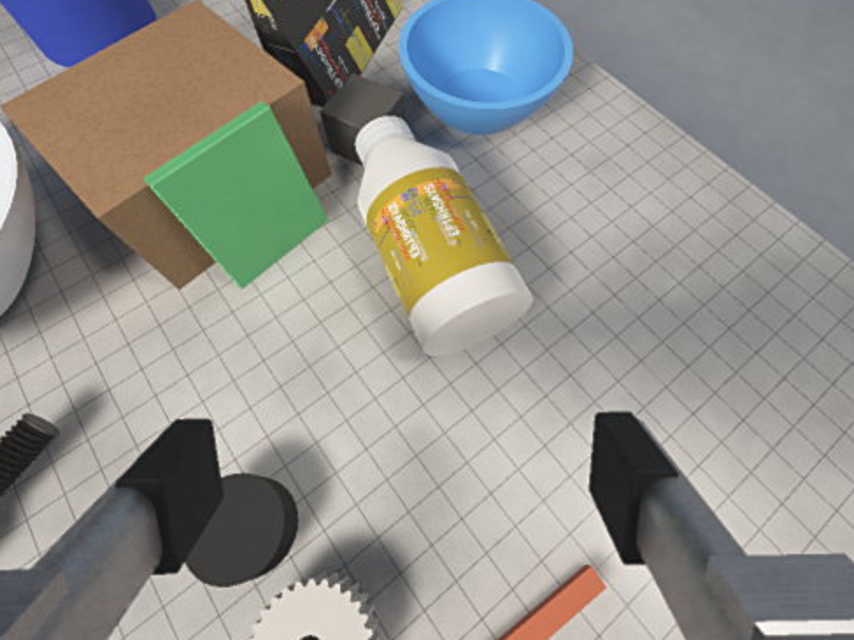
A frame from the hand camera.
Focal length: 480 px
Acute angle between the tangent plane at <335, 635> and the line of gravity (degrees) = 90
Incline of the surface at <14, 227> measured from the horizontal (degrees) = 72
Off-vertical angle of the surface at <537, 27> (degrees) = 17
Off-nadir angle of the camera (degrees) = 21
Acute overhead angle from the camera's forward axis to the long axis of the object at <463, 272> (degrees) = 21
